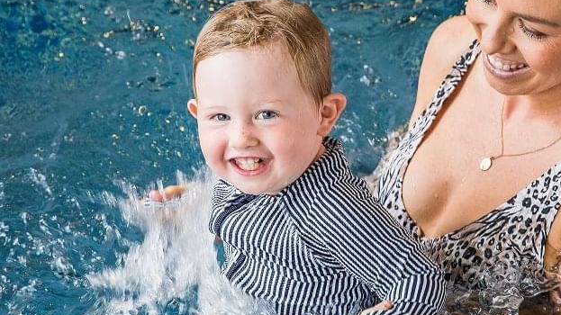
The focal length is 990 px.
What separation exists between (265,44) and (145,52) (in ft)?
7.08

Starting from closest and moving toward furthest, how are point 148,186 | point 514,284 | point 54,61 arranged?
point 514,284, point 148,186, point 54,61

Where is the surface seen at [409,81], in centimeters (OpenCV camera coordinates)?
(53, -32, 410)

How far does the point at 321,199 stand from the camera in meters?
2.29

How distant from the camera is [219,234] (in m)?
2.56

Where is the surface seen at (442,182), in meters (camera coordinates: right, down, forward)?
(0.45, 0.07, 2.77)

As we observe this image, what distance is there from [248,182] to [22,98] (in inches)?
80.0

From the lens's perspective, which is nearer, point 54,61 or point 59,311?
point 59,311

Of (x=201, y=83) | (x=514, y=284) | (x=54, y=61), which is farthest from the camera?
(x=54, y=61)

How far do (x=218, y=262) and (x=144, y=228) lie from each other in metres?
0.28

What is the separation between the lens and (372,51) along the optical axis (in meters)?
4.27

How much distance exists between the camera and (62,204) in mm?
3441

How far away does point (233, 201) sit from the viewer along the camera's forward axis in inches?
97.1

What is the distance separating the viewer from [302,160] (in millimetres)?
2268

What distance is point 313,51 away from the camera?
2228mm

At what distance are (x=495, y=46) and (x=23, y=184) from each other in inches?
74.8

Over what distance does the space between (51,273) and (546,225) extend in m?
1.53

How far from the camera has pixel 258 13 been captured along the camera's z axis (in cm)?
223

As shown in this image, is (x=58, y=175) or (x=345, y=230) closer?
(x=345, y=230)

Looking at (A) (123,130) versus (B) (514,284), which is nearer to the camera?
(B) (514,284)

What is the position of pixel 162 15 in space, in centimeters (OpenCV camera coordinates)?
(-53, -64, 447)

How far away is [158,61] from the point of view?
419cm

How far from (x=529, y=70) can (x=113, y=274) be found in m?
1.47
